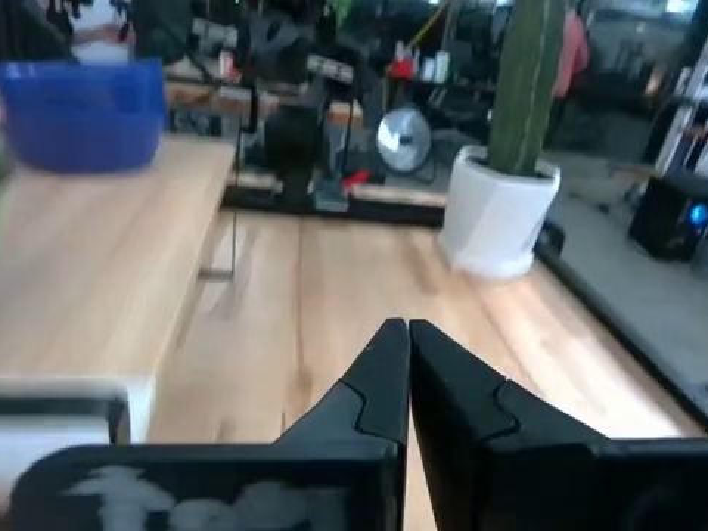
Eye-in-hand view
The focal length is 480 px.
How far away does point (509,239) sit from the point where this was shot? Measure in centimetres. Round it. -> 60 cm
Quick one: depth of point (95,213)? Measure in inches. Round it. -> 11 in
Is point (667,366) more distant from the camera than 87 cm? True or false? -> False
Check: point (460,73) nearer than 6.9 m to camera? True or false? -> True
